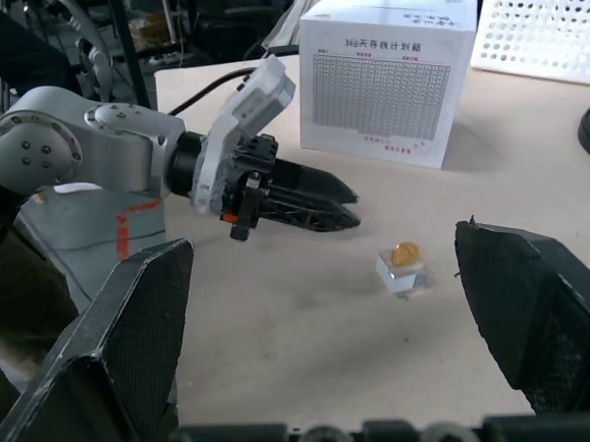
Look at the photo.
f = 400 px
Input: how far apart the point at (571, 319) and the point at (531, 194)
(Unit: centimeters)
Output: ~39.8cm
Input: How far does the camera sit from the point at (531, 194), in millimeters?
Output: ~409mm
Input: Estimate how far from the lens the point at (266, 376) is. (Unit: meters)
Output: ~0.263m
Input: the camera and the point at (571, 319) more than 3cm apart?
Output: Yes
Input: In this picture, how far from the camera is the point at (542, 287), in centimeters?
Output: ~6.9cm
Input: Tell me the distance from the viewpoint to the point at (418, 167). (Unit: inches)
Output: ~17.4in
